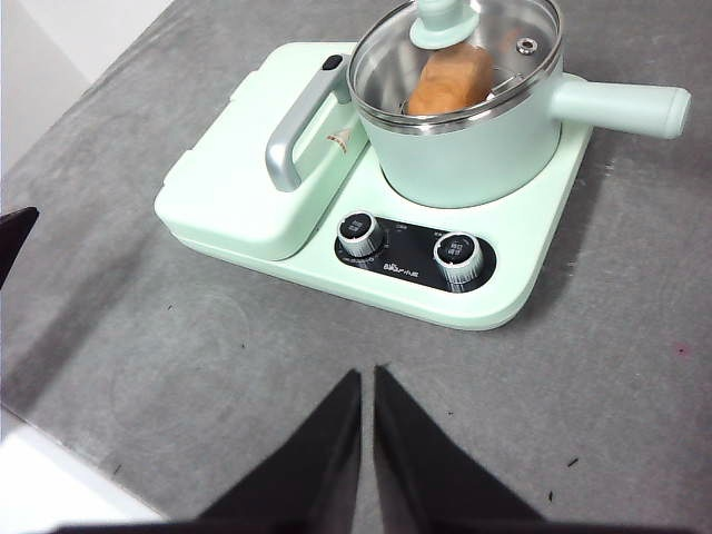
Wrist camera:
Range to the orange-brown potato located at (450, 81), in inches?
Approx. 14.2 inches.
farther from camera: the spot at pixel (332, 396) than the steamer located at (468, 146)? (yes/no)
No.
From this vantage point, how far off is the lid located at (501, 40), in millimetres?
Approx. 363 millimetres.
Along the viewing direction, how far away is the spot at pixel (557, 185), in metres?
Approx. 0.381 metres.
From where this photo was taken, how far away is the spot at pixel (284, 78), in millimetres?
Approx. 524 millimetres.
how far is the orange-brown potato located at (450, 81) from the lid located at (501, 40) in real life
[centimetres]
Approx. 4.8 centimetres.
